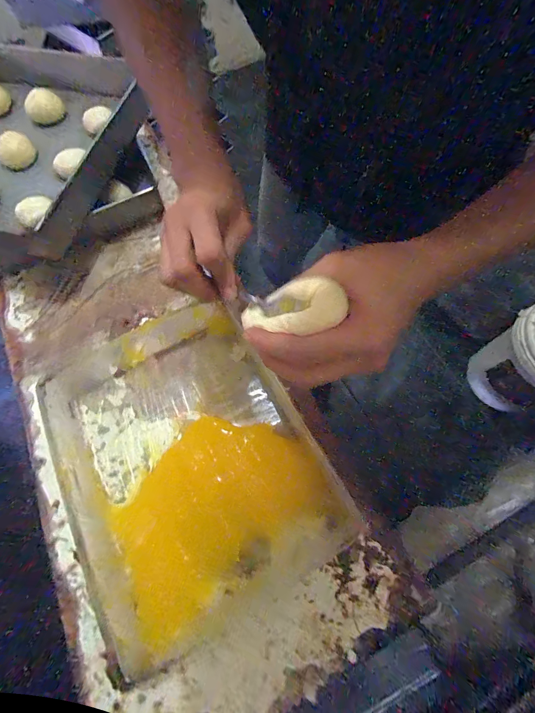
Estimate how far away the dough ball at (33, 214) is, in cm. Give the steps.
Edges: (14, 208), (50, 208)
Physical span ≈ 6.0 cm
Span in pixels = 50 - 14 = 36 px
Focal length ≈ 310 px
Depth = focal length · physical span / span in pixels = 310 · 6.0 / 36 = 51.7 cm
